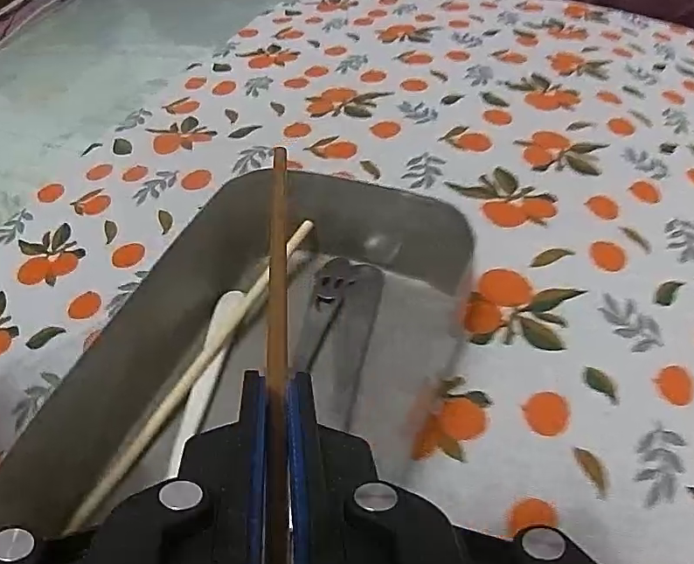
Please report the distance between the lens and point 39,59.
Approximately 59.4 cm.
So how far away from us is point 682,561 in this picture?
16.1 cm.
Of point 567,6 and point 20,228, which one is farther from the camera?
My answer is point 567,6.
Is point 648,270 in excess of 60 cm from the lens? (yes/no)
No.
From the viewpoint of this shot, is point 75,382 under 10 cm away? (yes/no)
No.
What's the camera's distance to point 595,515?
Maybe 18.2 cm.
